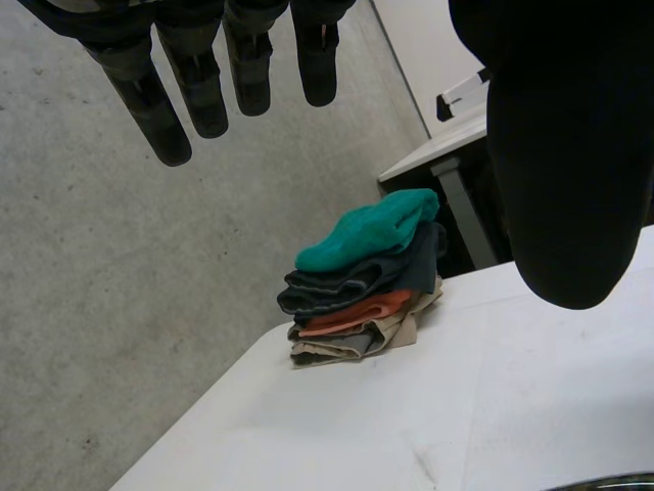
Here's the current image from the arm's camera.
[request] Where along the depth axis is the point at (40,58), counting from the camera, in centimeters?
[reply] About 70.9 cm.
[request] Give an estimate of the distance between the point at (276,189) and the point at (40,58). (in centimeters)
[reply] approx 60.2 cm
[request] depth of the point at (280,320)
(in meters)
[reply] The depth is 1.012 m.
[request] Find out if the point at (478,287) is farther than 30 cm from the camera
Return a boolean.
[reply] True
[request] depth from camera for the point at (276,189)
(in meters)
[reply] It's roughly 1.158 m from the lens.
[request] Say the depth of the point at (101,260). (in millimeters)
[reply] It's about 693 mm away.
